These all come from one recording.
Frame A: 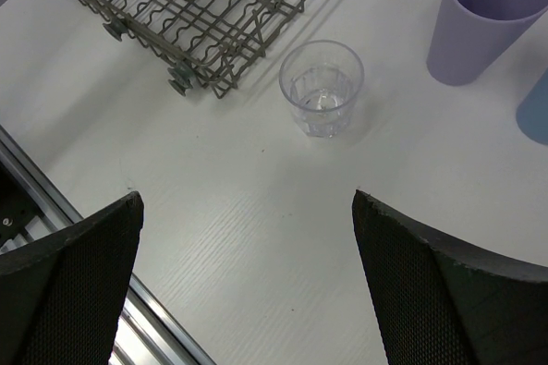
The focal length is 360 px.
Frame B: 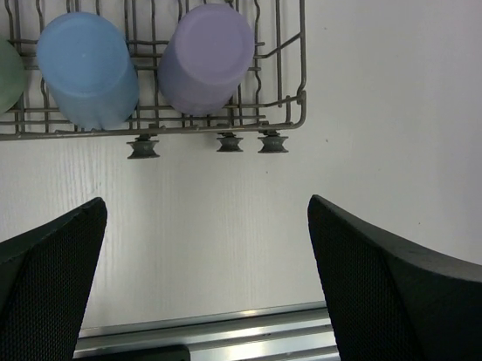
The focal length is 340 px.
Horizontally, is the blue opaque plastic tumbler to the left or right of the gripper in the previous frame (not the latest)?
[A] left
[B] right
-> [B]
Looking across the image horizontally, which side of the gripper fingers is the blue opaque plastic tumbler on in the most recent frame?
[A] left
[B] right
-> [A]
